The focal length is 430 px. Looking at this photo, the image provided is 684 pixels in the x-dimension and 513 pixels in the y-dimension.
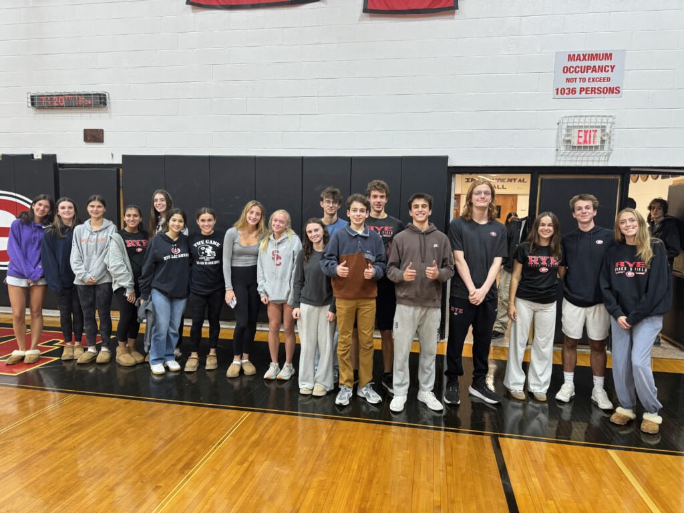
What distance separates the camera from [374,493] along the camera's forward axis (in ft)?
7.75

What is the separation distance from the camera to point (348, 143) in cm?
520

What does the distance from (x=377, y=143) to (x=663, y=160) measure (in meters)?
3.11

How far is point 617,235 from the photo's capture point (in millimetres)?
3271

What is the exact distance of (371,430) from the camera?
3031mm

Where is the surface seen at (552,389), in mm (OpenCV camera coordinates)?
(1858, 1179, 3797)

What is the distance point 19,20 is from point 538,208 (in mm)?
7041

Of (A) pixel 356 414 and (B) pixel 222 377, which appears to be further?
(B) pixel 222 377

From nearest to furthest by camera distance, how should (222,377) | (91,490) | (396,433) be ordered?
(91,490) → (396,433) → (222,377)

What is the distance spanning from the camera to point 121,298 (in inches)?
161

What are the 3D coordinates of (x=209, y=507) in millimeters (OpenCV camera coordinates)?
(-694, 1314, 2248)

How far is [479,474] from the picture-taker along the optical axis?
2549 mm

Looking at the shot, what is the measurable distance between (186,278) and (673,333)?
18.8 ft

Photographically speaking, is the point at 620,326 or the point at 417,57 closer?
the point at 620,326

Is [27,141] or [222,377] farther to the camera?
[27,141]

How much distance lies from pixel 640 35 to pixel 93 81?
6503 mm

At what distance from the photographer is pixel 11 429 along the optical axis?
9.82 ft

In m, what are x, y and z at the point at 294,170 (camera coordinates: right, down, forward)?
(-0.58, -1.05, 5.23)

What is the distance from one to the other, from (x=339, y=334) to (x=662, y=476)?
2.21 metres

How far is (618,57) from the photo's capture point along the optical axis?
4.61 m

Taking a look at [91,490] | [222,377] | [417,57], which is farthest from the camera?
[417,57]

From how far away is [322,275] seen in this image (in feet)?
11.3

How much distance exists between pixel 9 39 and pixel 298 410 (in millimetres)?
6244
